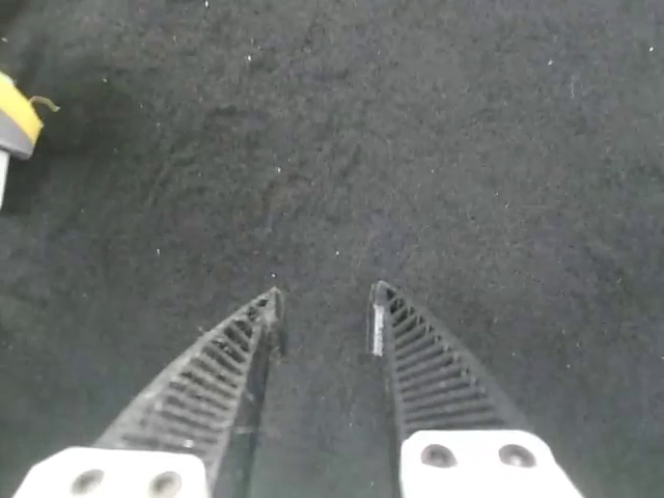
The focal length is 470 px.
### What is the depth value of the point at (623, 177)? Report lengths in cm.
18.7 centimeters or so.

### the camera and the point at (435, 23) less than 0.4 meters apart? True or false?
True

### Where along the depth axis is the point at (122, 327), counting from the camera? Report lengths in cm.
I'd say 16.7 centimeters.

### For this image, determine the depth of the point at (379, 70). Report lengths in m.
Around 0.187 meters.

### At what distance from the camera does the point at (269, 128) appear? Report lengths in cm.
Somewhere near 18.1 centimeters.

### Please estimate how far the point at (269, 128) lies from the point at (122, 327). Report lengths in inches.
Looks like 3.5 inches.

